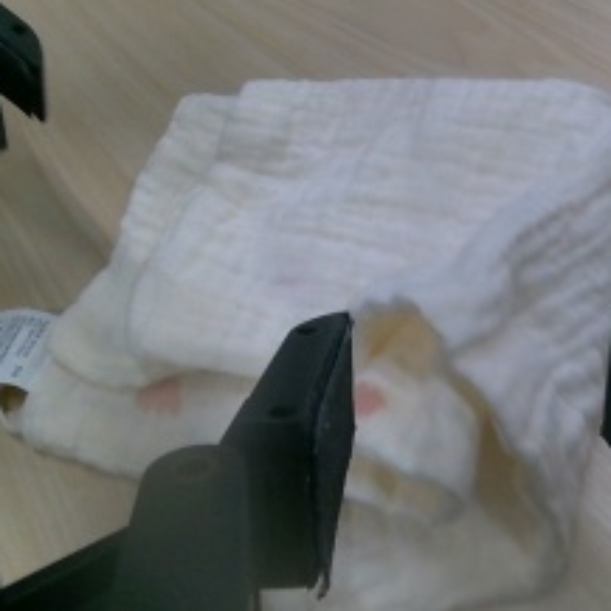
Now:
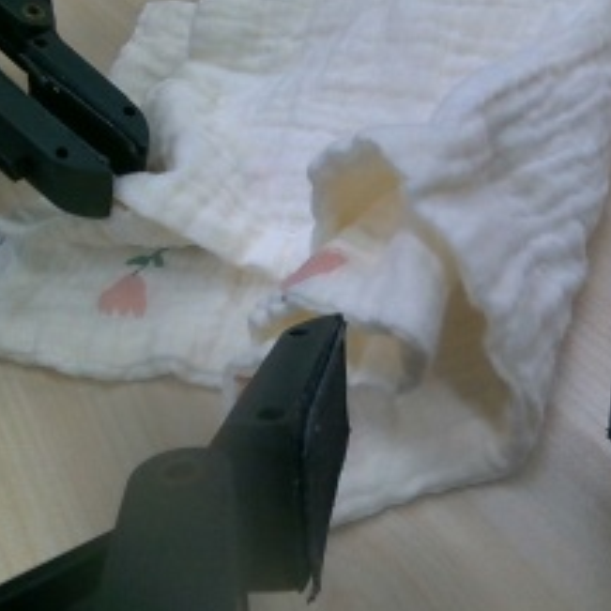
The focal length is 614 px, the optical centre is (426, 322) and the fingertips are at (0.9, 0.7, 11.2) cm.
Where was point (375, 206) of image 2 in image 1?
[405, 331]
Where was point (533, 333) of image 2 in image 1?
[560, 468]
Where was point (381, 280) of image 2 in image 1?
[420, 431]
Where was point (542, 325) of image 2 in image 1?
[567, 457]
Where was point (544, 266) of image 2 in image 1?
[566, 394]
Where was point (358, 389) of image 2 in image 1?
[395, 518]
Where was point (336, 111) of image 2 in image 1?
[362, 223]
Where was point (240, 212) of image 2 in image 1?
[268, 322]
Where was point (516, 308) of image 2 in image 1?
[545, 451]
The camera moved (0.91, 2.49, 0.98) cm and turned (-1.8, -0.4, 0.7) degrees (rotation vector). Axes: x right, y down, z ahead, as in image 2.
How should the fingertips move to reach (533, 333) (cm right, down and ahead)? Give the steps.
In image 1: (560, 468)
Lens distortion: small
With the camera's turn undone = (560, 468) rotated by (1.8, 0.4, -0.7) degrees = (565, 446)
Parallax in y = 446 - 333 = 113 px
Pixels from centre = 446 - 322 = 124 px
Depth = (focal length × move down - pixels from centre × move ahead) / parallax = (614 × 2.49 - 124 × 0.98) / 113 = (1528.86 - 121.52) / 113 = 1407.34 / 113 = 12.5 cm
Right of the camera = (x - centre x) × depth / focal length = (533 - 426) × 12.5 / 614 = 2.2 cm
Down from the camera = (y - centre y) × depth / focal length = (333 - 322) × 12.5 / 614 = 0.2 cm
Offset = (right, down, depth) - fingertips = (2.2, 0.2, 12.5) - (0.9, 0.7, 11.2) = (1.3, -0.5, 1.3) cm
Between the fingers? maybe
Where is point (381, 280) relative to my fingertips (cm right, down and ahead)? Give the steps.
In image 1: (420, 431)
Lens distortion: small
With the camera's turn undone = (420, 431) rotated by (1.8, 0.4, -0.7) degrees = (426, 411)
Parallax in y = 411 - 280 = 131 px
Pixels from centre = 411 - 322 = 89 px
Depth = (focal length × move down - pixels from centre × move ahead) / parallax = (614 × 2.49 - 89 × 0.98) / 131 = (1528.86 - 87.22) / 131 = 1441.64 / 131 = 11.0 cm
Right of the camera = (x - centre x) × depth / focal length = (381 - 426) × 11.0 / 614 = -0.8 cm
Down from the camera = (y - centre y) × depth / focal length = (280 - 322) × 11.0 / 614 = -0.8 cm
Offset = (right, down, depth) - fingertips = (-0.8, -0.8, 11.0) - (0.9, 0.7, 11.2) = (-1.7, -1.5, -0.2) cm
Between the fingers? maybe
